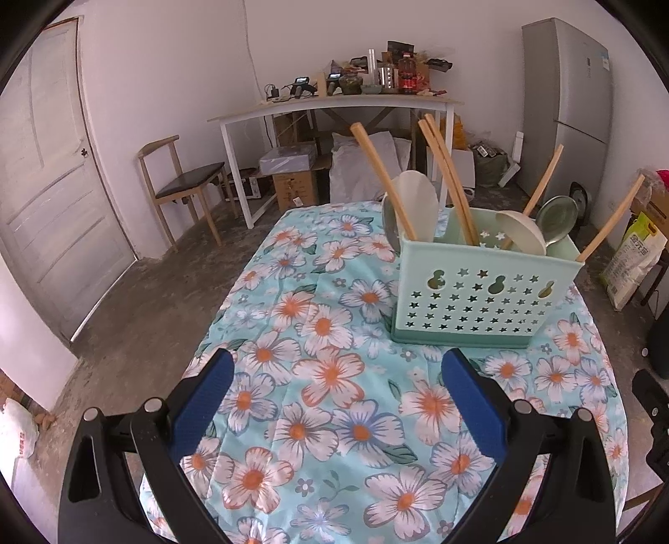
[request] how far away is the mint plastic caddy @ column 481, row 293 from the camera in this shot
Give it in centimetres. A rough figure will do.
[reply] Approximately 20 centimetres.
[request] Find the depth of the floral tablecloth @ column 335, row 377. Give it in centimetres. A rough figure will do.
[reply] Approximately 24 centimetres.
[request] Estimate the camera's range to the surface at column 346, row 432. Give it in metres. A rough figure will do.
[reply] Approximately 0.20 metres.
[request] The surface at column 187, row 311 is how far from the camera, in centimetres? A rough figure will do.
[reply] Approximately 99 centimetres.
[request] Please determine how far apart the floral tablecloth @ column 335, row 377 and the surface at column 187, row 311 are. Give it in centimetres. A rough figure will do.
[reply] Approximately 99 centimetres.
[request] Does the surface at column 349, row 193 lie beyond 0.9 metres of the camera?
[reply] Yes.
